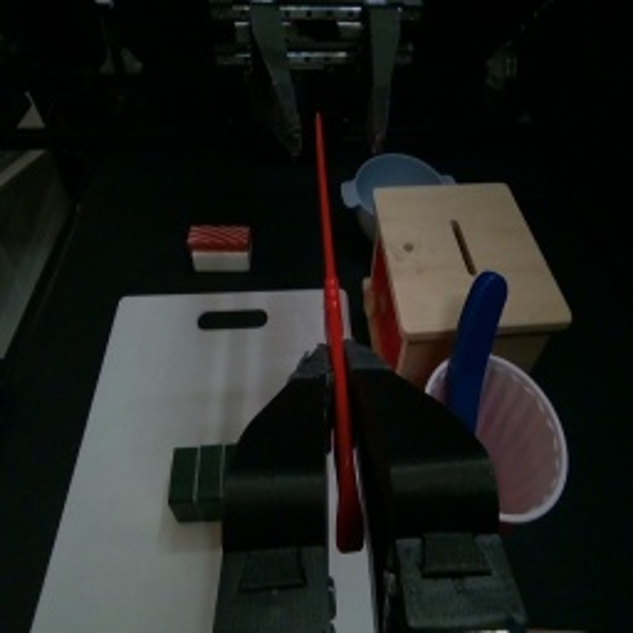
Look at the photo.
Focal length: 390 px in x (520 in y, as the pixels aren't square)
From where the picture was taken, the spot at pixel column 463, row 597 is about 0.065 meters away.
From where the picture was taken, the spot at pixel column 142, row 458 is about 0.361 meters away.
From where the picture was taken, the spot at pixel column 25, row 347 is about 0.418 meters away.
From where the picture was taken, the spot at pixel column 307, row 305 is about 0.465 meters away.
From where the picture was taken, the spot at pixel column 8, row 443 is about 0.363 meters away.
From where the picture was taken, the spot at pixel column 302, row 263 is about 0.501 meters away.
